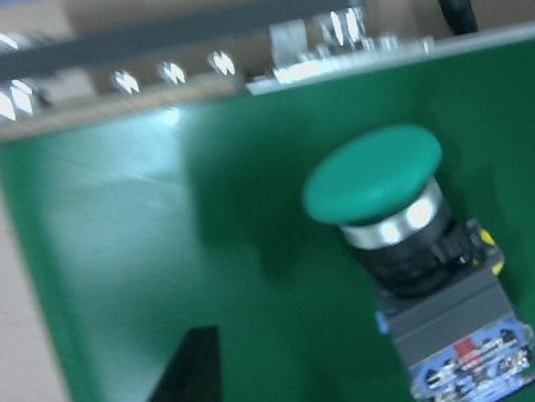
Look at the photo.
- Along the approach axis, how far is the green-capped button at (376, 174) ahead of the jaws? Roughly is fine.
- 0.02 m.
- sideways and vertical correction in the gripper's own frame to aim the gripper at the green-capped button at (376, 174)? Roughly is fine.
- Left 0.01 m, up 0.04 m.
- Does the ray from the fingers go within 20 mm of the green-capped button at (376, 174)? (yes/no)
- No.
